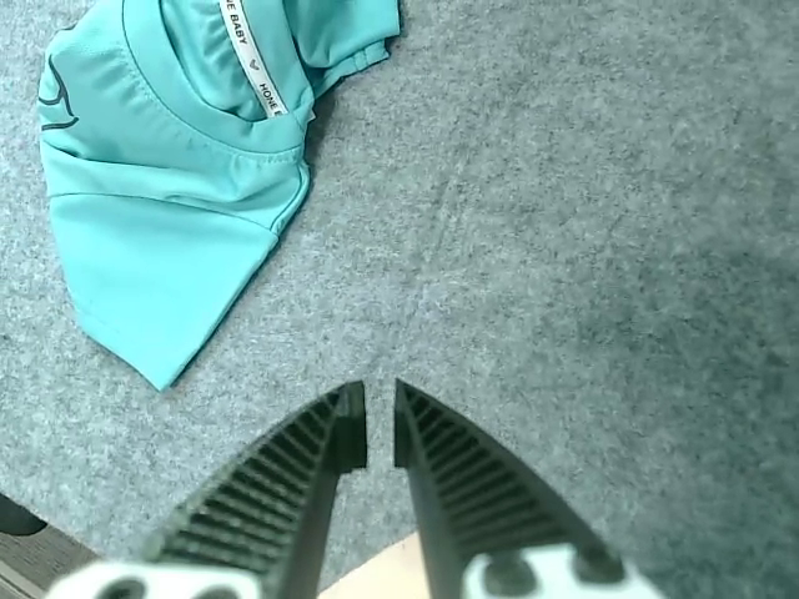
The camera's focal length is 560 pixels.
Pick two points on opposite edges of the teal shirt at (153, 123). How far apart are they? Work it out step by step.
Physical span ~ 13.9 cm
Edges: (45, 60), (299, 207)
Span in the image = sqrt((299 - 45)**2 + (207 - 60)**2) = 293 px
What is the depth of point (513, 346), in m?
0.261
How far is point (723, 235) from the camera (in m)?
0.248
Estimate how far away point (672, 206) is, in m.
0.255
